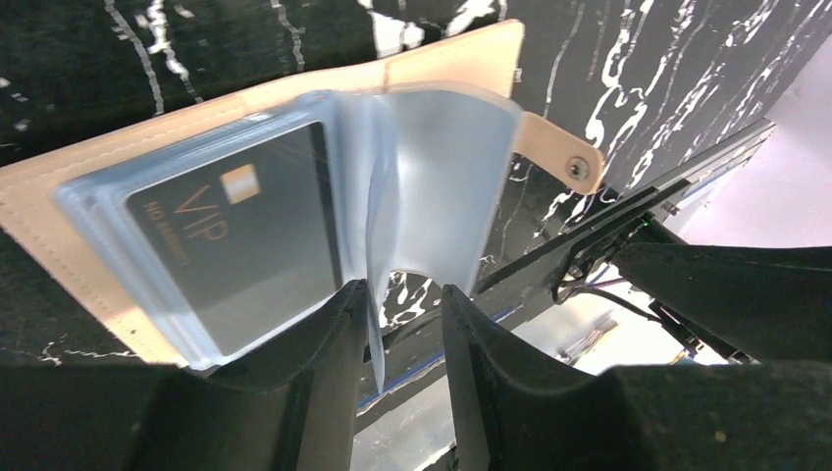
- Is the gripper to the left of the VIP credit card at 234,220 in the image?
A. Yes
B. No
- B.
